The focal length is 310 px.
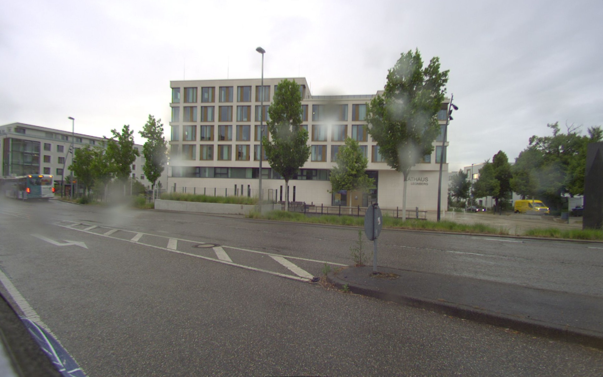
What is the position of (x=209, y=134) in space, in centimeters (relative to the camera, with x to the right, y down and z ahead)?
(-1533, -907, 5492)

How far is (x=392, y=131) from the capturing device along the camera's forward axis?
14.4m

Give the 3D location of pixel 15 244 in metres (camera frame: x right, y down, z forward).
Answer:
(-8.47, 1.66, 9.42)

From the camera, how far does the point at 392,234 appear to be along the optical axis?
11.7 m

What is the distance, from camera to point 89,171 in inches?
1397

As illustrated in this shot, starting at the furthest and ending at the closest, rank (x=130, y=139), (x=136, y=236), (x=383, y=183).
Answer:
(x=383, y=183) > (x=130, y=139) > (x=136, y=236)

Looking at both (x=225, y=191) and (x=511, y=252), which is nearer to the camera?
(x=511, y=252)

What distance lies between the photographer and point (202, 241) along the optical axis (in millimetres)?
9783

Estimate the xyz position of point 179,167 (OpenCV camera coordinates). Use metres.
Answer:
(-20.58, -3.32, 55.13)

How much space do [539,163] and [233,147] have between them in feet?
138

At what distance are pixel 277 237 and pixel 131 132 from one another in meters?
25.2

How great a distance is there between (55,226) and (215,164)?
133ft

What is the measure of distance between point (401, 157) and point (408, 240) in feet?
20.6

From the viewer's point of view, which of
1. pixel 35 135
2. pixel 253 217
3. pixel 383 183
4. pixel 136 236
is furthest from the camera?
pixel 35 135

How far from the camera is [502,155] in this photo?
233 ft

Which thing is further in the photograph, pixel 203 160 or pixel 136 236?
pixel 203 160

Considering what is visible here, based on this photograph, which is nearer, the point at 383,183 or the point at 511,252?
the point at 511,252

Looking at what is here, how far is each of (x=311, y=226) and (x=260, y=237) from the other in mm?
4512

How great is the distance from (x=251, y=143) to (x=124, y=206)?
28.3 meters

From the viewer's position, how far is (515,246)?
28.9 feet

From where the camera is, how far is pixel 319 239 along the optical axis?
1015cm

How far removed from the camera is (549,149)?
54480 millimetres

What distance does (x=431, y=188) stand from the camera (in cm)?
4918
